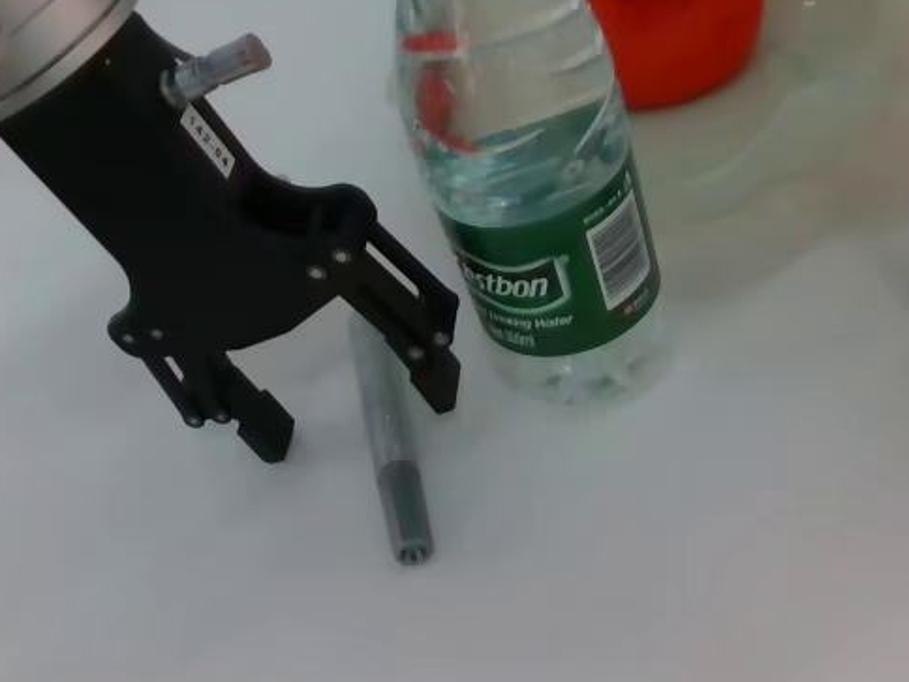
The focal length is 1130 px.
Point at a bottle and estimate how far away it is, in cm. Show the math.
Pixel: (506, 85)
Edges: (420, 164), (622, 106)
Size in pixels = √((622 - 420)² + (164 - 106)²) = 210 px
Physical size ≈ 5.4 cm
Depth = focal length × physical size / size in pixels = 1130 × 5.4 / 210 = 29.1 cm
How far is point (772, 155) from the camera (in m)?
0.398
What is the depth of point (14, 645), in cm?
36.0
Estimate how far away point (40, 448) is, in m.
0.422
